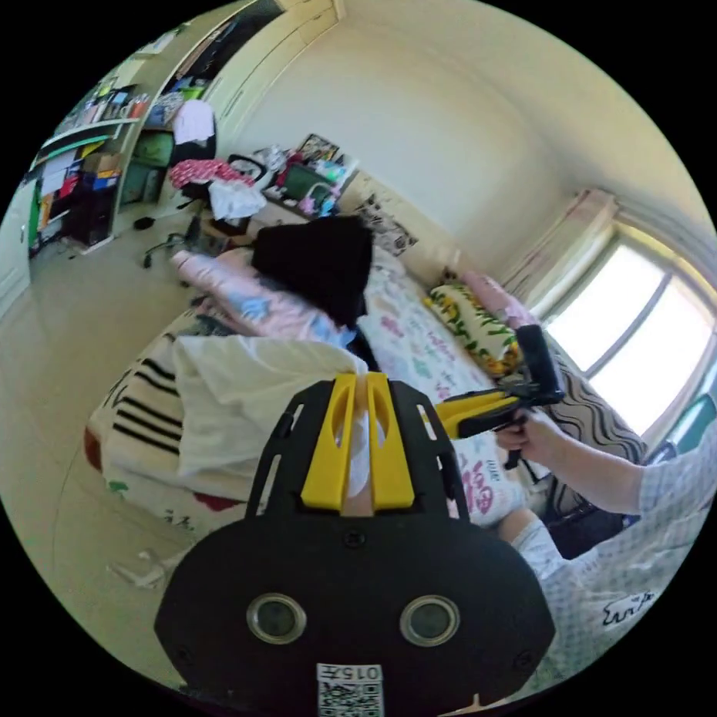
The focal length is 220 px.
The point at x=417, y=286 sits 1.90 m from the camera.
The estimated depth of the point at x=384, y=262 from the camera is 1.55 m.
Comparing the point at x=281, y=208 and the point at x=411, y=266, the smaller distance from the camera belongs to the point at x=281, y=208.
